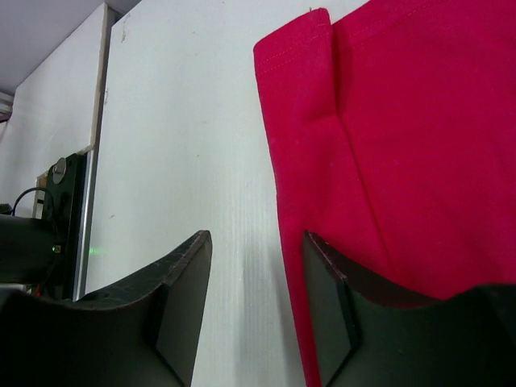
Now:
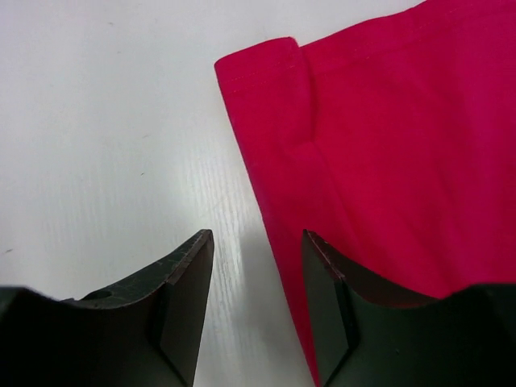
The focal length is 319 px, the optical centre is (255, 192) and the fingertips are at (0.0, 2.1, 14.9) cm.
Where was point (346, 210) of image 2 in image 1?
[370, 194]
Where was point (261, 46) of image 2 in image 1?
[293, 23]
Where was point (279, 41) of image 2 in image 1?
[309, 14]
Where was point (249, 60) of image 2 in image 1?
[281, 39]
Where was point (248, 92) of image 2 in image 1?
[278, 71]
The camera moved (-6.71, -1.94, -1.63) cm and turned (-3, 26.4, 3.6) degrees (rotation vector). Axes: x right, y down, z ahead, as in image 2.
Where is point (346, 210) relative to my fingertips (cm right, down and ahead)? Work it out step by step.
Same point in image 1: (370, 194)
Lens distortion: small
Corrected for the turn = (370, 194) rotated by (3, -26.4, -3.6) degrees = (218, 175)
Shift in x = 218 - 346 = -128 px
Pixels from centre = 218 - 255 = -37 px
Depth = (focal length * move right - pixels from centre * move ahead) / shift = (319 * (-6.71) - (-37) * (-1.63)) / (-128) = (-2140.49 - 60.31) / (-128) = -2200.8 / (-128) = 17.2 cm
Right of the camera = (x - centre x) * depth / focal length = (346 - 255) * 17.2 / 319 = 4.9 cm
Down from the camera = (y - centre y) * depth / focal length = (210 - 192) * 17.2 / 319 = 1.0 cm
Offset = (right, down, depth) - fingertips = (4.9, 1.0, 17.2) - (0.0, 2.1, 14.9) = (4.9, -1.1, 2.3) cm
If I closed now, would that point be between the fingertips? no
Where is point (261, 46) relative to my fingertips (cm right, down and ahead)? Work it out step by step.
Same point in image 1: (293, 23)
Lens distortion: small
Corrected for the turn = (293, 23) rotated by (3, -26.4, -3.6) degrees = (127, -8)
Shift in x = 127 - 261 = -134 px
Pixels from centre = 127 - 255 = -128 px
Depth = (focal length * move right - pixels from centre * move ahead) / shift = (319 * (-6.71) - (-128) * (-1.63)) / (-134) = (-2140.49 - 208.64) / (-134) = -2349.13 / (-134) = 17.5 cm
Right of the camera = (x - centre x) * depth / focal length = (261 - 255) * 17.5 / 319 = 0.3 cm
Down from the camera = (y - centre y) * depth / focal length = (46 - 192) * 17.5 / 319 = -8.0 cm
Offset = (right, down, depth) - fingertips = (0.3, -8.0, 17.5) - (0.0, 2.1, 14.9) = (0.3, -10.1, 2.6) cm
If I closed now, would that point be between the fingertips? no
